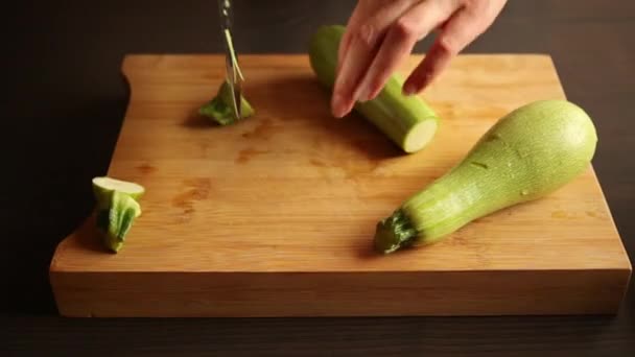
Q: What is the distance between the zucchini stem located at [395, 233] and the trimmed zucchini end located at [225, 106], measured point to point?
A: roughly 19.4 centimeters
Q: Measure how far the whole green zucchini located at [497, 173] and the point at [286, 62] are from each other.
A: roughly 24.2 centimeters
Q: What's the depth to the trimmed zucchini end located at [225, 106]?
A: roughly 98.1 centimeters
